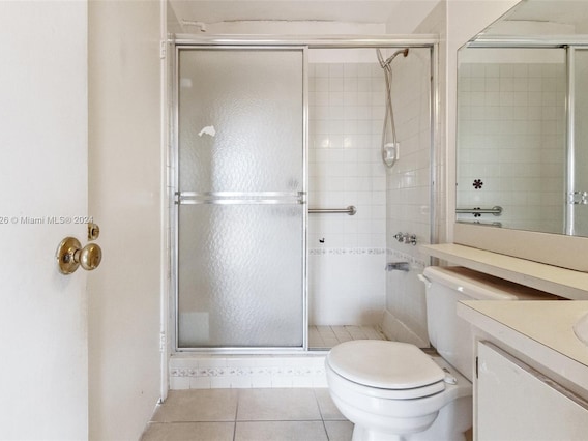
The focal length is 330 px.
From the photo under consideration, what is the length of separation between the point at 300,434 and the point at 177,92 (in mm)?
1899

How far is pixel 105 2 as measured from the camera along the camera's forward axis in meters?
1.09

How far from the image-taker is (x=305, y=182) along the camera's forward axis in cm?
191

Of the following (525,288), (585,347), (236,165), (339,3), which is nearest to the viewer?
(585,347)

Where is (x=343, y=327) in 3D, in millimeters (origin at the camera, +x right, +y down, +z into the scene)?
(394, 860, 2616)

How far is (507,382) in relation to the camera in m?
0.62

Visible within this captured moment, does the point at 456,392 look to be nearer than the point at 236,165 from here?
Yes

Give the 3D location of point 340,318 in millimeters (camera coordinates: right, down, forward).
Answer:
(376, 799, 2662)

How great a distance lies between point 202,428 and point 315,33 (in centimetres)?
271

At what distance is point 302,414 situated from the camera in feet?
5.34

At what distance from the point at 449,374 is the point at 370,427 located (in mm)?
338

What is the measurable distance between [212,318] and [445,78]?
1.91m

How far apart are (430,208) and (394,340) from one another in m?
1.00

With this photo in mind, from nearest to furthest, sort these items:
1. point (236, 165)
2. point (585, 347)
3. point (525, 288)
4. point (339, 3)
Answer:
point (585, 347) < point (525, 288) < point (236, 165) < point (339, 3)

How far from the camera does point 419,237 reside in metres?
2.06

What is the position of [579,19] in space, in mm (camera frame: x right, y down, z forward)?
(946, -668, 1087)

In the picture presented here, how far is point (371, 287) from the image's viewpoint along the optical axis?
8.78 feet

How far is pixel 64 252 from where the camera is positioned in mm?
619

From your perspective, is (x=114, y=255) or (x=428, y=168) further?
(x=428, y=168)

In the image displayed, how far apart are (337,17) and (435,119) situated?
4.08ft

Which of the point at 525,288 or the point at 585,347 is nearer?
the point at 585,347

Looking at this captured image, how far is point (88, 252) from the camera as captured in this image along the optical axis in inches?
24.8

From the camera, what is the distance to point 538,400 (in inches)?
21.6
